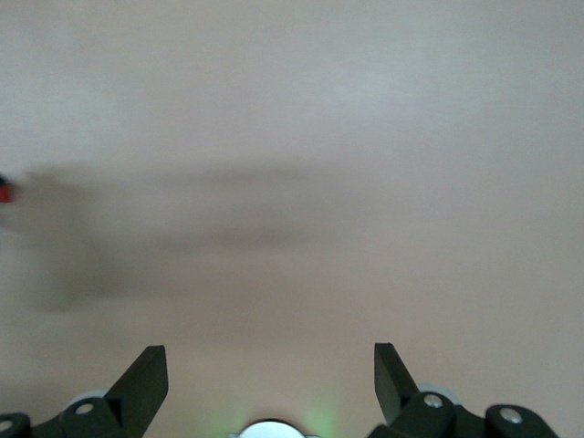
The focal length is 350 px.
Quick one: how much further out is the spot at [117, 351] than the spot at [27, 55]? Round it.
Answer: 14 cm
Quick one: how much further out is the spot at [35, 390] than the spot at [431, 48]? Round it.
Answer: 22 cm
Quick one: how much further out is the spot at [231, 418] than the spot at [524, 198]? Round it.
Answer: 16 cm
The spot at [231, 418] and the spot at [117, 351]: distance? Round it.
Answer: 27 cm
